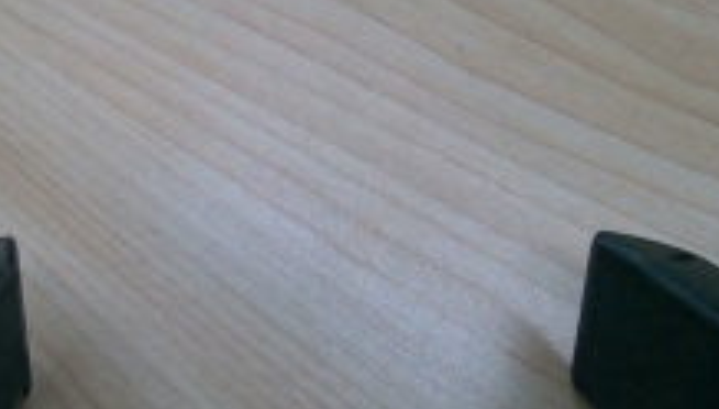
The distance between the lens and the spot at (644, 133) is 134 mm.
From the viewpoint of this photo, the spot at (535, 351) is 110 mm away.
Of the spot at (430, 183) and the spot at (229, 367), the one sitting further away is the spot at (430, 183).
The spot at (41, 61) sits 124 mm from the camera.
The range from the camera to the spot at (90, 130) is 118 mm.
